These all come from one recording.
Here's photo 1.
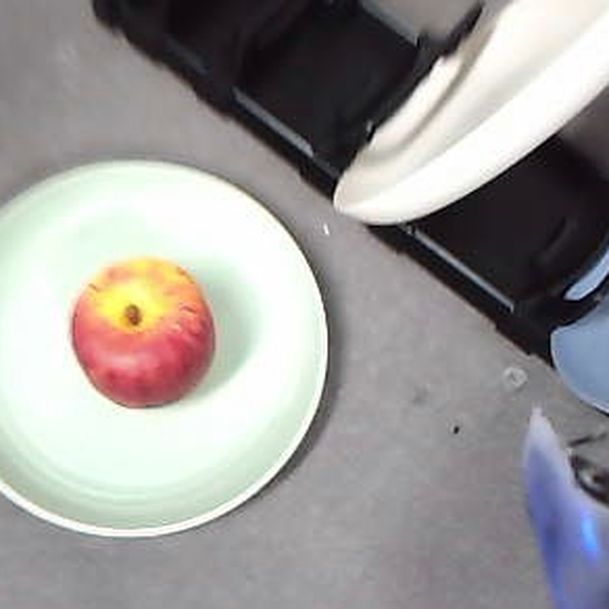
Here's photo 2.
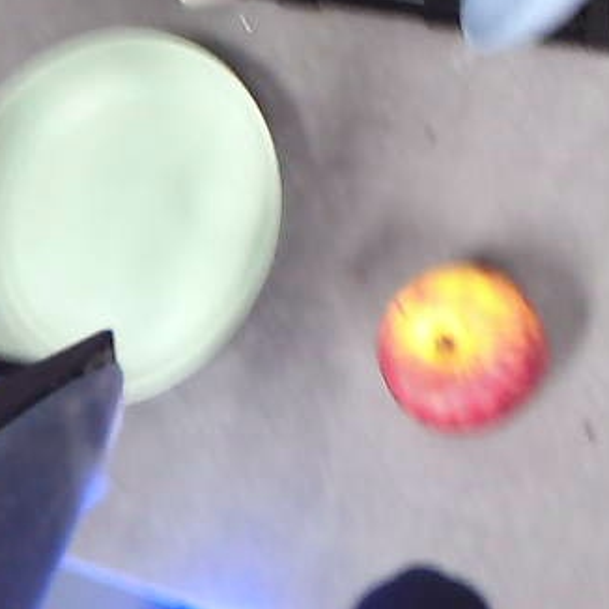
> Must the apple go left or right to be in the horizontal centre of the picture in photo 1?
right
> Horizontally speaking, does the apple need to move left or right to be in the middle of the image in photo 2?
left
